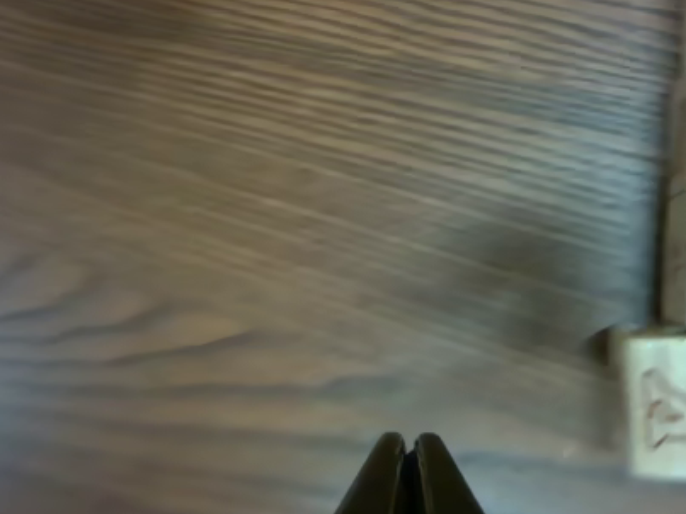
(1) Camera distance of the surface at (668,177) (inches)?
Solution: About 5.4 in from the camera.
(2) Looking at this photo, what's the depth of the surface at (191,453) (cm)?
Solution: 18.3 cm from the camera.
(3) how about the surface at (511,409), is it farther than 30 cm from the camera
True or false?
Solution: false
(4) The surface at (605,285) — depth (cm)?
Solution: Estimated at 14.1 cm.
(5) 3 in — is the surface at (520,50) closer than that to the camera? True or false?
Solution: false
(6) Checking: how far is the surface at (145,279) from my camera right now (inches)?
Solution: 7.6 in, roughly.
